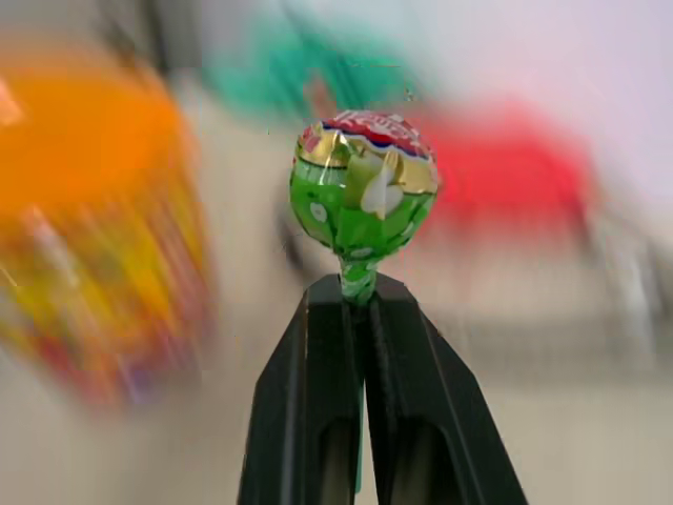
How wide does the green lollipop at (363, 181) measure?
about 0.026 m
